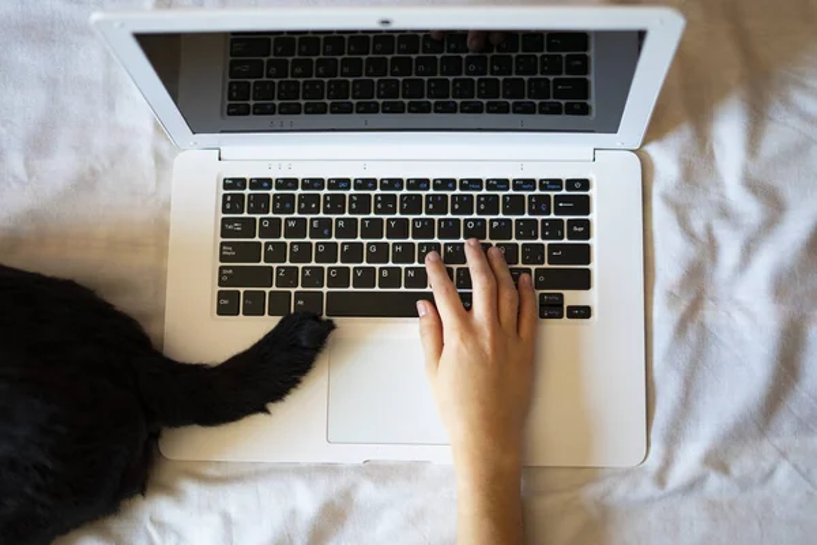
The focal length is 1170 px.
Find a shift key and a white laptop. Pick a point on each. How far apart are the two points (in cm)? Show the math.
Shift key: at (245, 277), depth ≈ 85.8 cm
White laptop: at (399, 191), depth ≈ 85.7 cm
Offset in the image plane ≈ 12.9 cm
Depth offset = 85.8 - 85.7 = 0.1 cm
Distance = √(offset in the image plane² + depth offset²) = √(12.9² + 0.1²) = 12.9 cm
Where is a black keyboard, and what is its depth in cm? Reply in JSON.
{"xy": [395, 243], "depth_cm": 85.1}
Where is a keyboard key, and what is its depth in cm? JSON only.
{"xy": [561, 278], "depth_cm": 84.5}
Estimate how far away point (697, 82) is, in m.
0.880
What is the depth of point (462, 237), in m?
0.852
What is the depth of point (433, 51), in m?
0.783
